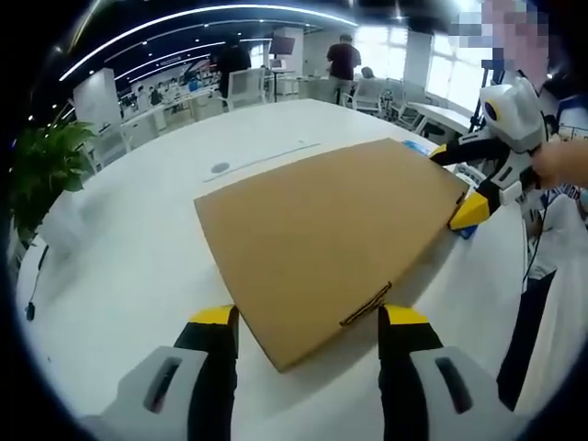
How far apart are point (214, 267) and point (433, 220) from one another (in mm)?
241

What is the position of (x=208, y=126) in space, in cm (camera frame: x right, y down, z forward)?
(-38.9, -38.8, 63.3)

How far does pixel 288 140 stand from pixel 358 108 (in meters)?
2.605

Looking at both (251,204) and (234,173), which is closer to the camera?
(251,204)

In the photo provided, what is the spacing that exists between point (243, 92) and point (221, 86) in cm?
52.3

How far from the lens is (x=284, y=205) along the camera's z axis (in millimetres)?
152

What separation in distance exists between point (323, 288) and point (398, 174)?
158mm

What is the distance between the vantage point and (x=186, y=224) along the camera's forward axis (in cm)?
26.0

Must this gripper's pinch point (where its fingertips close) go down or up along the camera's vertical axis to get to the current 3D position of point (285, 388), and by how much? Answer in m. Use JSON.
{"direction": "down", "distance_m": 0.095}

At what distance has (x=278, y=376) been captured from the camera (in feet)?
0.438

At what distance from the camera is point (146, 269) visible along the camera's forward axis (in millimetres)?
199

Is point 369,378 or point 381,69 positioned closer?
point 369,378

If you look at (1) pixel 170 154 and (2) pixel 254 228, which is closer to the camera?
(2) pixel 254 228

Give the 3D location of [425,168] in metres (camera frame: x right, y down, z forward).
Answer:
(0.156, -0.072, 0.210)

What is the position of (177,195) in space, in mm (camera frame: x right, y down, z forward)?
(-247, -55, 314)

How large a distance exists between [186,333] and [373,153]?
0.254 metres

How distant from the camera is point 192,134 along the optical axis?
57.3cm

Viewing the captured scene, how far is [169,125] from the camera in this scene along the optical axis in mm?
3232

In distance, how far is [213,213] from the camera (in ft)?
0.471

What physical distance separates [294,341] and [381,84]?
10.855 ft

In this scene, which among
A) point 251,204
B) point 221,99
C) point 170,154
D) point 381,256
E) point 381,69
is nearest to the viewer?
point 381,256

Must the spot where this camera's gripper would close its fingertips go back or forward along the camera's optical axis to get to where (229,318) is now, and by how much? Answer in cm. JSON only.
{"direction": "back", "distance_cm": 3.7}

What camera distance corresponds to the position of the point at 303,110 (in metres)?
0.739

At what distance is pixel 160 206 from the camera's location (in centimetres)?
29.2

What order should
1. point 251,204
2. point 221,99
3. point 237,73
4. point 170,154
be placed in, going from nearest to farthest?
point 251,204 < point 170,154 < point 237,73 < point 221,99

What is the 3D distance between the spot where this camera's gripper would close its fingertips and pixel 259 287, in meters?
0.034

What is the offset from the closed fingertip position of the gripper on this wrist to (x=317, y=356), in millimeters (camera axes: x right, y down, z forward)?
(13, 71, 24)
